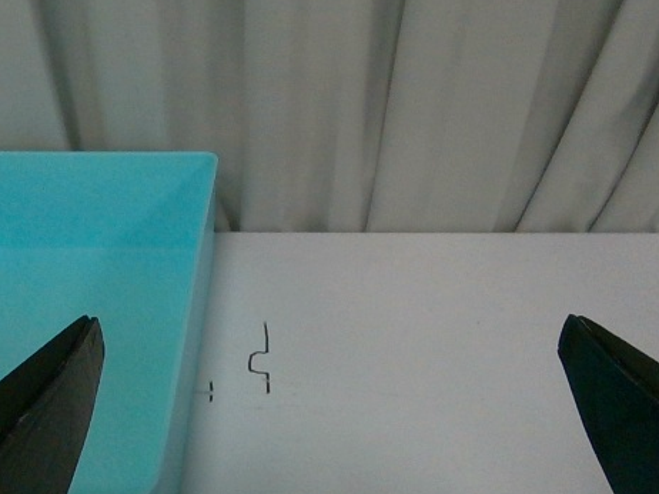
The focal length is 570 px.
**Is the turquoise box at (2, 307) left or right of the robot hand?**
Left.

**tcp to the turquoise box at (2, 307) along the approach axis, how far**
28.8 cm.

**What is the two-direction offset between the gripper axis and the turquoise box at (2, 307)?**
Left 23.4 cm, down 24.4 cm.

